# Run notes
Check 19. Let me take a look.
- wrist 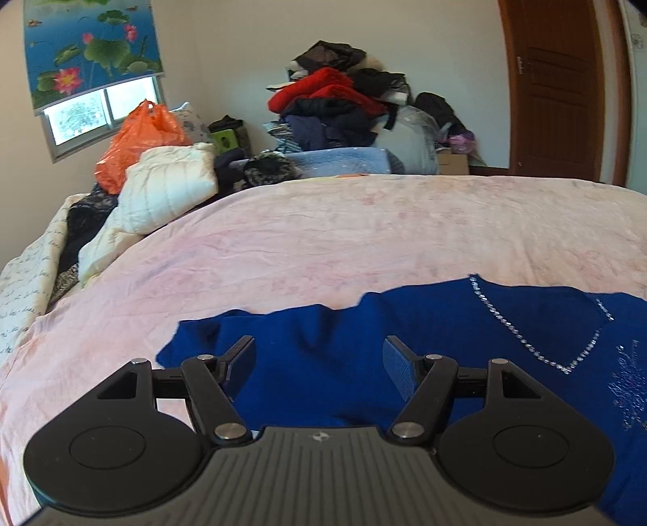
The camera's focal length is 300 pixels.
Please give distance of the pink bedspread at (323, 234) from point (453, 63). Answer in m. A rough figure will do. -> 2.1 metres
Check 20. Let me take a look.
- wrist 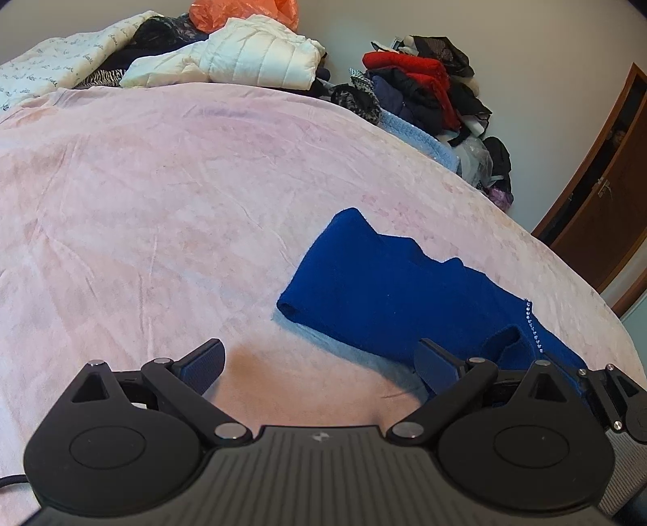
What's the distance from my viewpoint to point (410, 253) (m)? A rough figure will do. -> 0.3 metres
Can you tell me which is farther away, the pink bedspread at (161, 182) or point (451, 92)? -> point (451, 92)
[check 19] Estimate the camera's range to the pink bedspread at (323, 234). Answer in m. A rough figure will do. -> 0.5 metres
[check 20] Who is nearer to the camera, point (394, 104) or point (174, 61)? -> point (174, 61)
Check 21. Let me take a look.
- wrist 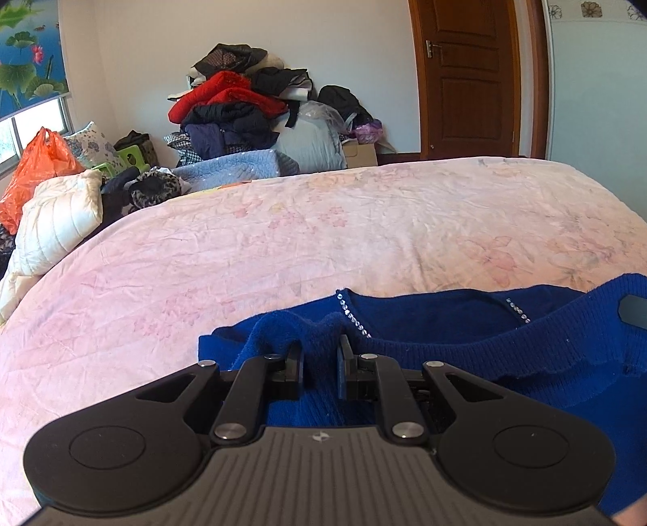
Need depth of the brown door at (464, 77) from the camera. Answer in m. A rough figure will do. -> 1.8 metres
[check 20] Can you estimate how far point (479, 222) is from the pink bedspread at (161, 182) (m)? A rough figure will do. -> 0.5 metres
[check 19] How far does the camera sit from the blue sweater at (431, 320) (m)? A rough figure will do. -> 0.3 metres
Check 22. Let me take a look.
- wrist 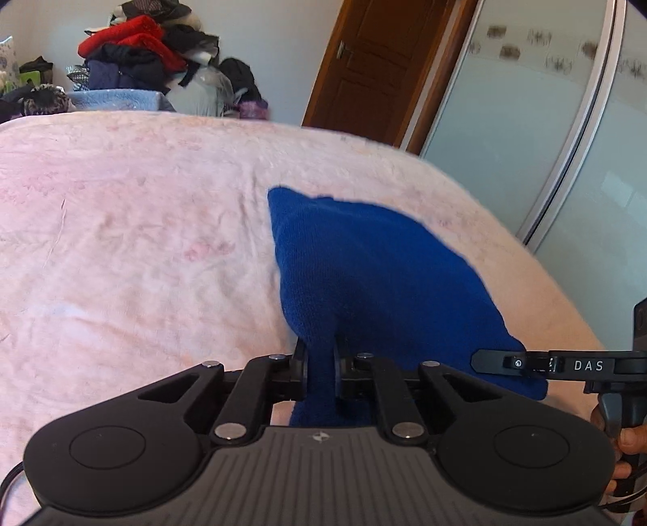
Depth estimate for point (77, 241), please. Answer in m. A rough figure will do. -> 0.2 metres
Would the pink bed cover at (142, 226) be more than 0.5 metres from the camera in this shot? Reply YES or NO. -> NO
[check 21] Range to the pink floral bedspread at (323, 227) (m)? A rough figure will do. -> 0.5 metres
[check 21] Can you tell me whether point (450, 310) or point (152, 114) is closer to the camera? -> point (450, 310)
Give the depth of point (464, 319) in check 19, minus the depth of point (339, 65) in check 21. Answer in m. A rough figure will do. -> -1.5 metres
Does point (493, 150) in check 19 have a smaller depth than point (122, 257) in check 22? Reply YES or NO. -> NO
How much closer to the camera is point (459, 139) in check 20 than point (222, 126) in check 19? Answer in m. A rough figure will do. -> 0.7 metres
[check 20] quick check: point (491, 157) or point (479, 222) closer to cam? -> point (479, 222)
